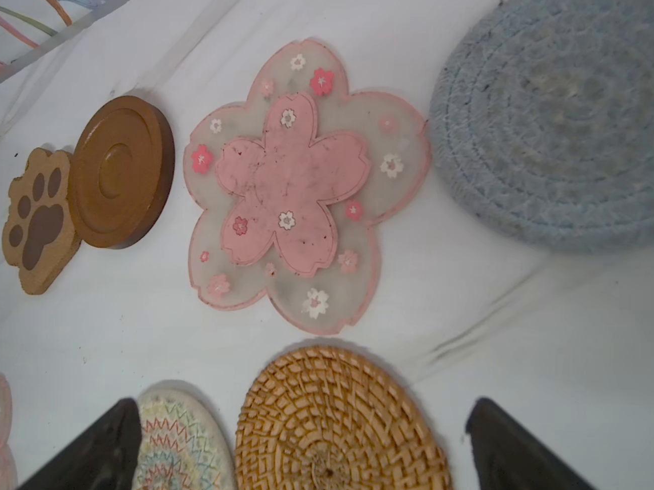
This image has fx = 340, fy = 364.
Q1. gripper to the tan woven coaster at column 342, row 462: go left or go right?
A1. right

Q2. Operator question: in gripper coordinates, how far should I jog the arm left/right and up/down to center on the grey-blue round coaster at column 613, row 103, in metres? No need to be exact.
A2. right 0.12 m, up 0.07 m

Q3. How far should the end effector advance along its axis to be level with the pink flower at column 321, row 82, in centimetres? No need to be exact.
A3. approx. 14 cm

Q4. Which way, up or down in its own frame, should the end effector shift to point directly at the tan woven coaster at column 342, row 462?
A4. down

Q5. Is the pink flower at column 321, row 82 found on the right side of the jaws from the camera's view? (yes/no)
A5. yes

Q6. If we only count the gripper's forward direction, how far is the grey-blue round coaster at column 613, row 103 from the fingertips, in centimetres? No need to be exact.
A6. approx. 7 cm

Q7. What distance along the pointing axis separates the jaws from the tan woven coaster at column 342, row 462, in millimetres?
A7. approx. 31 mm

